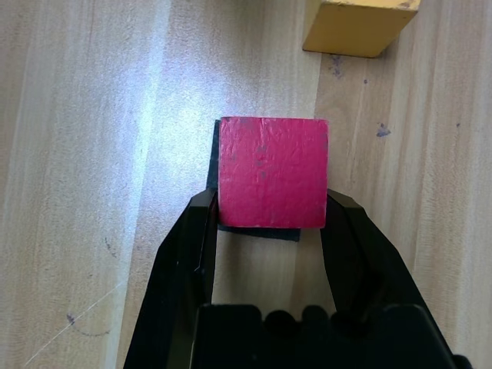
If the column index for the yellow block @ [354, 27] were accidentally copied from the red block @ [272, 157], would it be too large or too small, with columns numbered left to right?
too small
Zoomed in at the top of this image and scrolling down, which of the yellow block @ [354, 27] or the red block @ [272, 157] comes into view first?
the yellow block
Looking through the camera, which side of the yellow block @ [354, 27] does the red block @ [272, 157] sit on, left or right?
left
